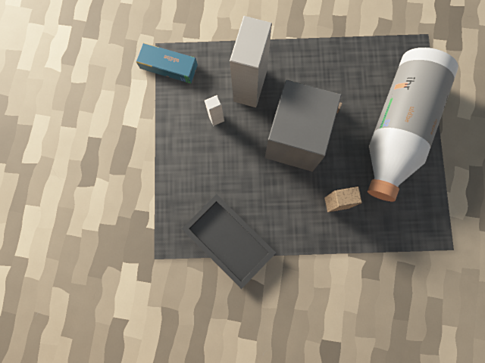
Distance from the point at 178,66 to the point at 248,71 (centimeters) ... 12
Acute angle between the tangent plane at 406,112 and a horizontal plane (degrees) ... 23
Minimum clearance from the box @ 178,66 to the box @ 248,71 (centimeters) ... 6
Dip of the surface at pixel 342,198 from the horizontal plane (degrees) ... 0
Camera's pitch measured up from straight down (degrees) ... 10
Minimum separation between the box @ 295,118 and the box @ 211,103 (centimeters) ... 6
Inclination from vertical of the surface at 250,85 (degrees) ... 0
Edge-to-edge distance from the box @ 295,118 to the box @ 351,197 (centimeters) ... 3
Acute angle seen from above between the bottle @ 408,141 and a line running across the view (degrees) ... 67
